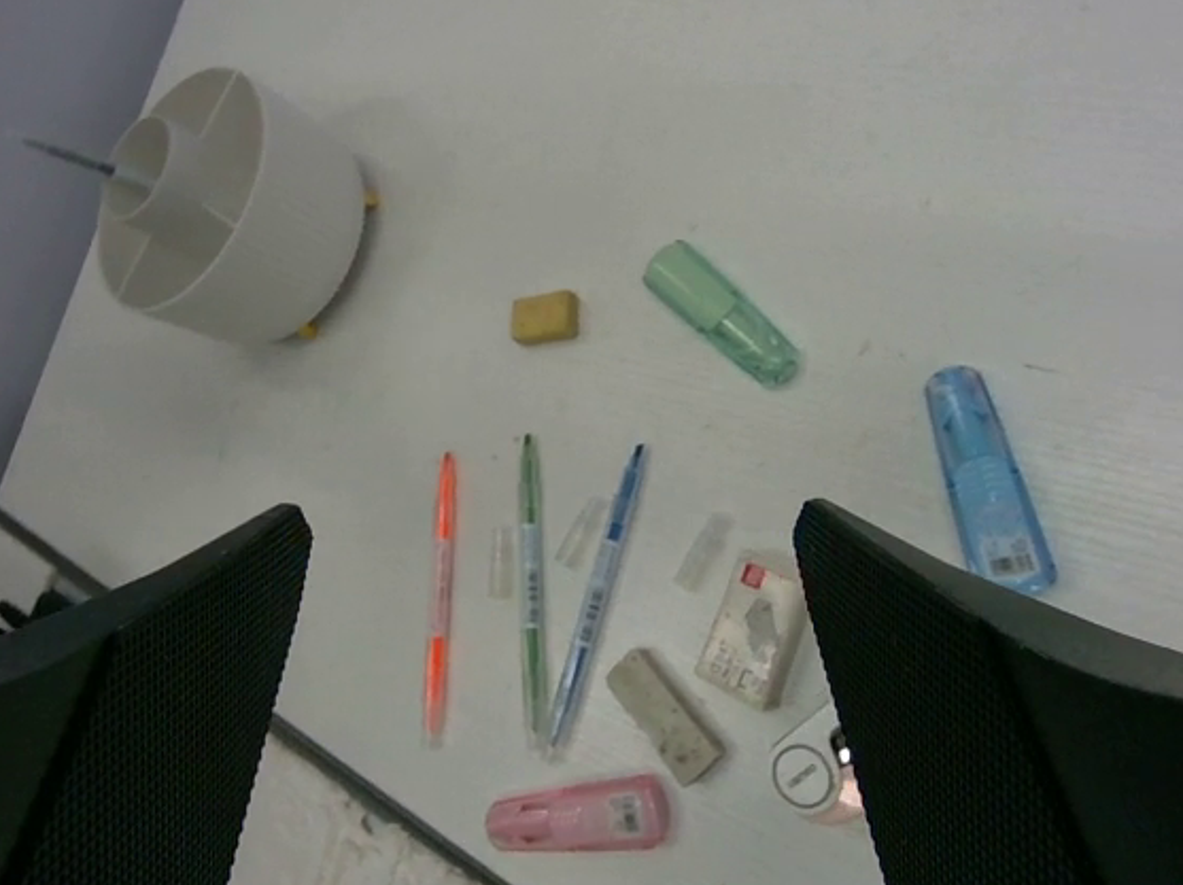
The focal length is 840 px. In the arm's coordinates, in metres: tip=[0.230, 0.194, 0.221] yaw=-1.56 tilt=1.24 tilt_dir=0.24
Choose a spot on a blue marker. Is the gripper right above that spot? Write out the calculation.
Blue marker: pixel (1005, 550)
Going straight down, the gripper lands at: (853, 584)
Error right in the image ≈ 0.055 m
Error up in the image ≈ 0.007 m
Image right, in the arm's axes = (cos(yaw), sin(yaw)) = (cos(-1.56), sin(-1.56)) = (0.011, -1.000)
Image up, in the arm's axes = (-sin(yaw), cos(yaw)) = (1.000, 0.011)
Move = error right * image right + error up * image up = 0.055 * (0.011, -1.000) + 0.007 * (1.000, 0.011) = (0.008, -0.055) m
New position = tip + move = (0.230, 0.194) + (0.008, -0.055) = (0.238, 0.139) m
Length of the move = sqrt(0.008^2 + (-0.055)^2) = 0.056 m
Lined up (within 0.02 m)? 0.056 >= 0.02, so no
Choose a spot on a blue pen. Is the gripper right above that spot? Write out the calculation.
Blue pen: pixel (623, 506)
Going straight down, the gripper lands at: (853, 584)
Error right in the image ≈ -0.096 m
Error up in the image ≈ 0.038 m
Image right, in the arm's axes = (cos(yaw), sin(yaw)) = (cos(-1.56), sin(-1.56)) = (0.011, -1.000)
Image up, in the arm's axes = (-sin(yaw), cos(yaw)) = (1.000, 0.011)
Move = error right * image right + error up * image up = -0.096 * (0.011, -1.000) + 0.038 * (1.000, 0.011) = (0.037, 0.096) m
New position = tip + move = (0.230, 0.194) + (0.037, 0.096) = (0.267, 0.290) m
Length of the move = sqrt(0.037^2 + 0.096^2) = 0.103 m
Lined up (within 0.02 m)? 0.103 >= 0.02, so no
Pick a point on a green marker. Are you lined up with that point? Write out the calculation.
Green marker: pixel (529, 474)
Going straight down, the gripper lands at: (853, 584)
Error right in the image ≈ -0.146 m
Error up in the image ≈ 0.058 m
Image right, in the arm's axes = (cos(yaw), sin(yaw)) = (cos(-1.56), sin(-1.56)) = (0.011, -1.000)
Image up, in the arm's axes = (-sin(yaw), cos(yaw)) = (1.000, 0.011)
Move = error right * image right + error up * image up = -0.146 * (0.011, -1.000) + 0.058 * (1.000, 0.011) = (0.056, 0.147) m
New position = tip + move = (0.230, 0.194) + (0.056, 0.147) = (0.286, 0.341) m
Length of the move = sqrt(0.056^2 + 0.147^2) = 0.157 m
Lined up (within 0.02 m)? 0.157 >= 0.02, so no
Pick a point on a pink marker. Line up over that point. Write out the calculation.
Pink marker: pixel (610, 813)
Going straight down, the gripper lands at: (853, 584)
Error right in the image ≈ -0.100 m
Error up in the image ≈ -0.089 m
Image right, in the arm's axes = (cos(yaw), sin(yaw)) = (cos(-1.56), sin(-1.56)) = (0.011, -1.000)
Image up, in the arm's axes = (-sin(yaw), cos(yaw)) = (1.000, 0.011)
Move = error right * image right + error up * image up = -0.100 * (0.011, -1.000) + (-0.089) * (1.000, 0.011) = (-0.090, 0.099) m
New position = tip + move = (0.230, 0.194) + (-0.090, 0.099) = (0.140, 0.293) m
Length of the move = sqrt((-0.090)^2 + 0.099^2) = 0.134 m
Lined up before the move (within 0.02 m)? 0.134 >= 0.02, so no
